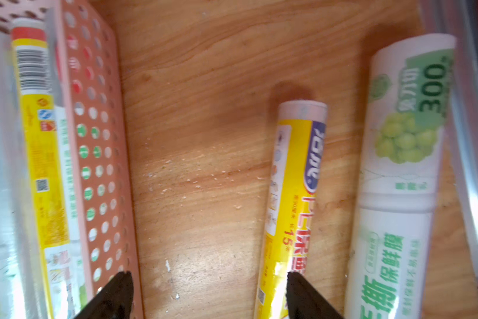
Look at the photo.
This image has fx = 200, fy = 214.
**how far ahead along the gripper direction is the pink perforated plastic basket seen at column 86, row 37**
around 12.7 cm

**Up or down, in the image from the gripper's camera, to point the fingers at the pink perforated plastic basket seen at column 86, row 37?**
up

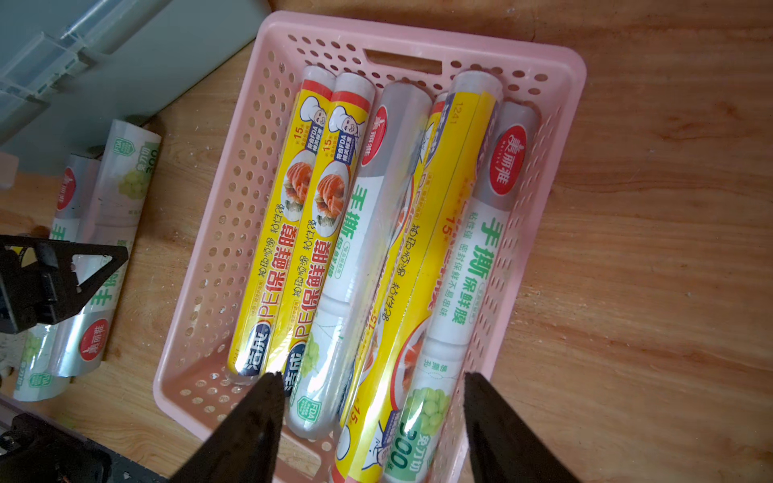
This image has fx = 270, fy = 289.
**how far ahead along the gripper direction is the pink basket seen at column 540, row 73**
around 15.0 cm

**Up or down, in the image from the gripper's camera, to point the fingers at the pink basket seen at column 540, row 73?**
up

